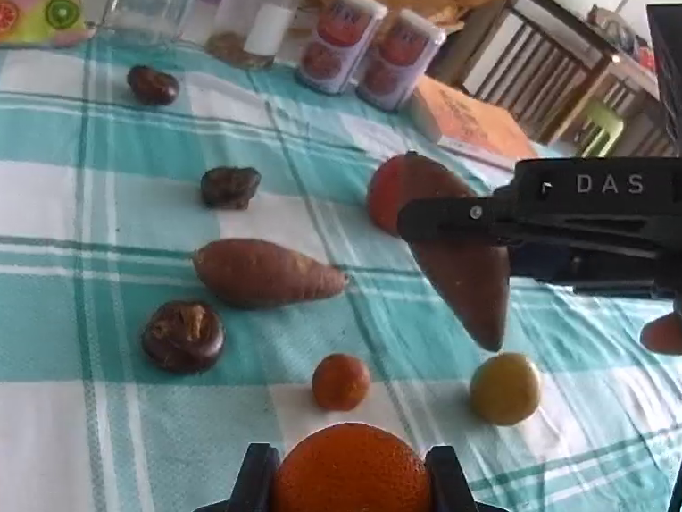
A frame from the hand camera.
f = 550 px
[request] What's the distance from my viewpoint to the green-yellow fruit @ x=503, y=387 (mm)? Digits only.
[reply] 338
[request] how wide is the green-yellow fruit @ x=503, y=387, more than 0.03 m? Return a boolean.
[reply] true
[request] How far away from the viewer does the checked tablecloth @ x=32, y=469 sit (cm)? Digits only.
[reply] 21
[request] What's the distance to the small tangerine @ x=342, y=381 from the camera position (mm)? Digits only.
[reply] 295
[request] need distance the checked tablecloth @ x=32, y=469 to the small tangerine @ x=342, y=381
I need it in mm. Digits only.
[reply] 164
